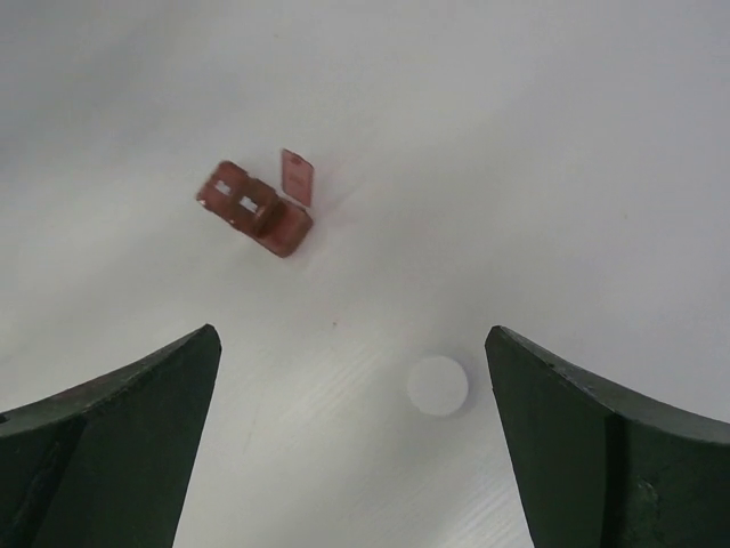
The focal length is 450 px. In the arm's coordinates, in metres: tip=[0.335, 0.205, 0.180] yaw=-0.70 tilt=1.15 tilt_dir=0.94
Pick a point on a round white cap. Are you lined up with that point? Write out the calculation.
Round white cap: pixel (437, 381)
Spot straight below the gripper: (396, 372)
Gap right in the picture ~ 0.027 m
Gap up in the picture ~ -0.007 m
Picture right, in the arm's axes = (cos(yaw), sin(yaw)) = (cos(-0.70), sin(-0.70)) = (0.765, -0.644)
Picture up, in the arm's axes = (-sin(yaw), cos(yaw)) = (0.644, 0.765)
Move = gap right * picture right + gap up * picture up = 0.027 * (0.765, -0.644) + (-0.007) * (0.644, 0.765) = (0.016, -0.023) m
New position = tip + move = (0.335, 0.205) + (0.016, -0.023) = (0.351, 0.182) m
Length of the move = sqrt(0.016**2 + (-0.023)**2) = 0.028 m
Lined up (within 0.02 m)? 0.028 >= 0.02, so no
